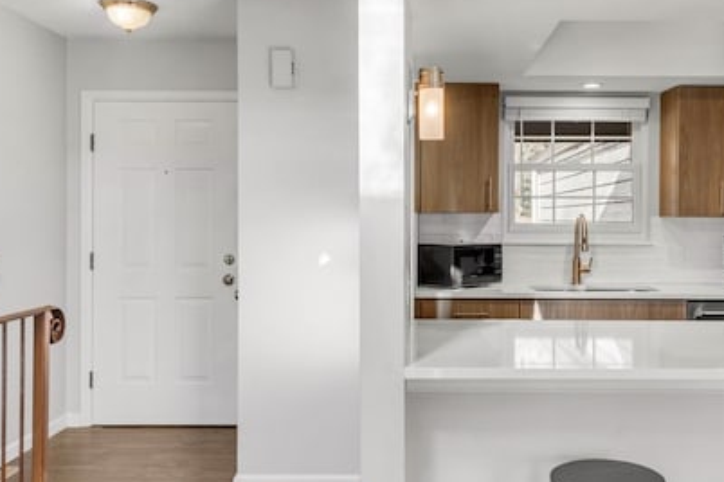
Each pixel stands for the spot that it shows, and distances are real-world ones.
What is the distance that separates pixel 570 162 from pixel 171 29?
8.57 feet

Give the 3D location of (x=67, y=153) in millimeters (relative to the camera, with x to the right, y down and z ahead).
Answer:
(-1846, -555, 4516)

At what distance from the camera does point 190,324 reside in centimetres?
451

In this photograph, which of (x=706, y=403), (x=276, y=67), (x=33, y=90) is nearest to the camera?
(x=706, y=403)

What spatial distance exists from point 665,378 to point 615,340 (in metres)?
0.40

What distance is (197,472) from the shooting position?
3796mm

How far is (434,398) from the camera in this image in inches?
83.7

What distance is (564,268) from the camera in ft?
14.8

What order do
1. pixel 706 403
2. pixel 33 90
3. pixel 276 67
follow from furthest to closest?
pixel 33 90
pixel 276 67
pixel 706 403

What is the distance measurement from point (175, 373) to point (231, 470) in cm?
95

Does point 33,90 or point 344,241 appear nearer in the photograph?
point 344,241

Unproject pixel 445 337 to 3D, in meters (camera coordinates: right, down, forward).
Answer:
(0.27, 0.30, 2.24)

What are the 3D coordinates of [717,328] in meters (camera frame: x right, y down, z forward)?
(1.26, 0.31, 2.45)

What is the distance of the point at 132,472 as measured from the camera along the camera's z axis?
3825 millimetres

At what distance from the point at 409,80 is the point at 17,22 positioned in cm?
269

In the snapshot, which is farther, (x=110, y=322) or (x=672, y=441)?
(x=110, y=322)

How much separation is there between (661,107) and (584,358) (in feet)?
9.96

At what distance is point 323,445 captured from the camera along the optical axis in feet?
11.4

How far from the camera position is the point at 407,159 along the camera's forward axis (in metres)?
2.32

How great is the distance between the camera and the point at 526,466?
213cm

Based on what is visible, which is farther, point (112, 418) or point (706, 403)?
point (112, 418)

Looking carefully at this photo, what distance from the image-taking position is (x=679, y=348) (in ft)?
6.82

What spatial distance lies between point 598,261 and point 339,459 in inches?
84.2
